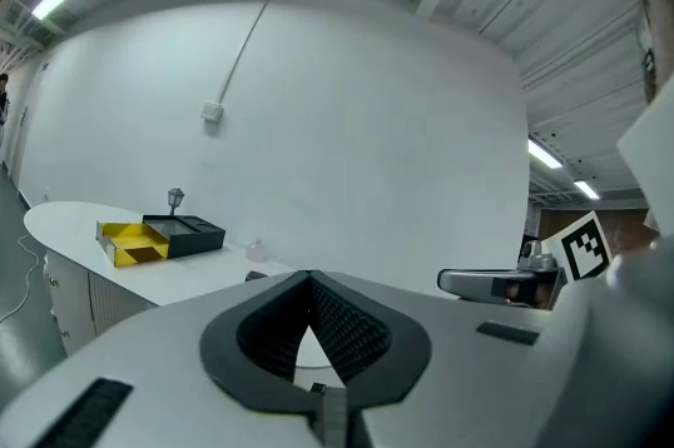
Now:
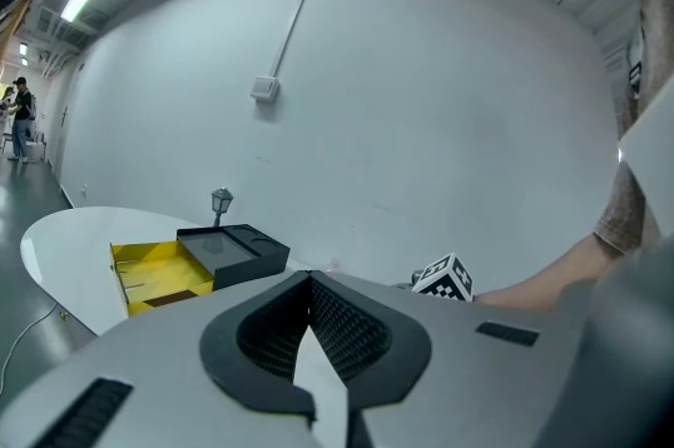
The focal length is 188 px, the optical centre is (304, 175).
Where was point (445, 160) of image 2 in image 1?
[343, 166]
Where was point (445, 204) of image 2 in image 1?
[343, 198]
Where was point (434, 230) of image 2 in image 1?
[335, 218]
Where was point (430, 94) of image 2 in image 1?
[334, 117]
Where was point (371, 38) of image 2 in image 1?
[295, 73]
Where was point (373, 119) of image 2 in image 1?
[290, 136]
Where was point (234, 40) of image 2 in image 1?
[191, 66]
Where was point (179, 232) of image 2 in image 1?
[144, 217]
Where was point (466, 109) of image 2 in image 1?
[363, 128]
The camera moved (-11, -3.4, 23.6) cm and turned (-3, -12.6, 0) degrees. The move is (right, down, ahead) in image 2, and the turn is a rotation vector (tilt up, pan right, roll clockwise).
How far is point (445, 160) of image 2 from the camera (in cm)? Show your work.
Same point in image 1: (343, 166)
Lens distortion: too large to triangulate
Depth by eye: about 53.4 cm
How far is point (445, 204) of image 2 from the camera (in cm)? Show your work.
Same point in image 1: (343, 198)
Lens distortion: too large to triangulate
Depth by eye: about 52.7 cm
